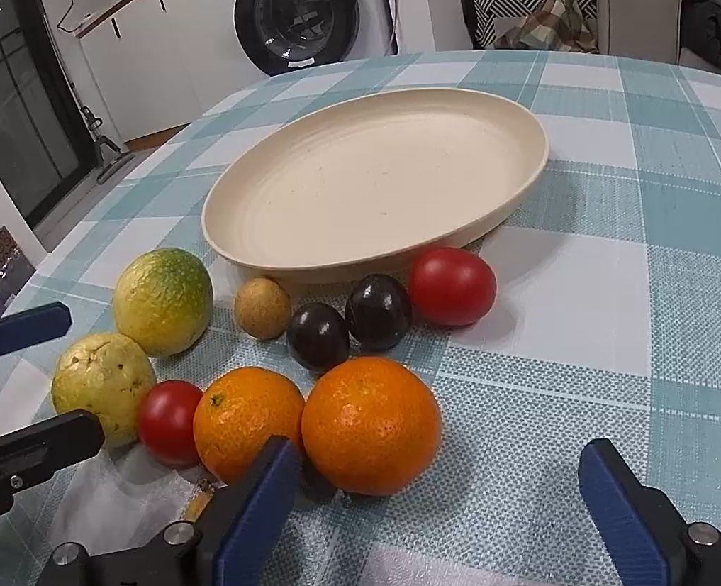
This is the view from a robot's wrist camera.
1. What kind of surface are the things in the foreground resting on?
a table with a checked tablecloth
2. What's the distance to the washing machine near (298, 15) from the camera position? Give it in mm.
1426 mm
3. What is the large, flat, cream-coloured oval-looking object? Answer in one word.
plate
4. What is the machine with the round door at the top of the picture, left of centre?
a front-loading washing machine
